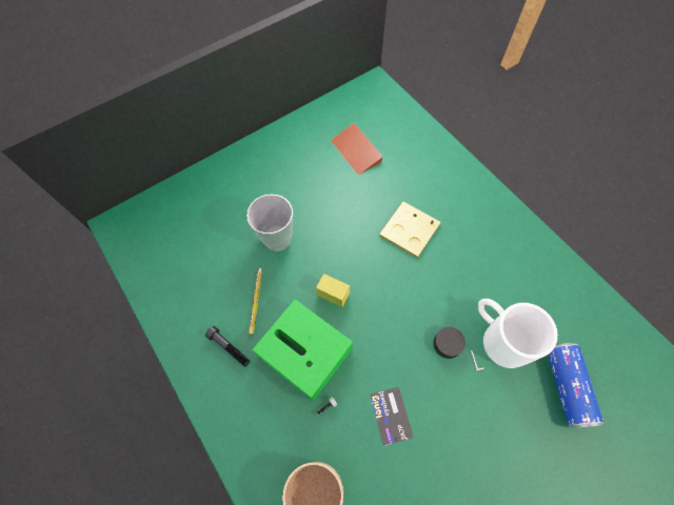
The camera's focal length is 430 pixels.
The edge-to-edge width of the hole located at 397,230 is 2.8 cm.
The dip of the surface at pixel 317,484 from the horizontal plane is 0 degrees.
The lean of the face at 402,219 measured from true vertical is 88 degrees.
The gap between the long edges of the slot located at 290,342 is 1.5 cm.
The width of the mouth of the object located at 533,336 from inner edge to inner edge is 8.3 cm.
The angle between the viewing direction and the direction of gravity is 25 degrees.
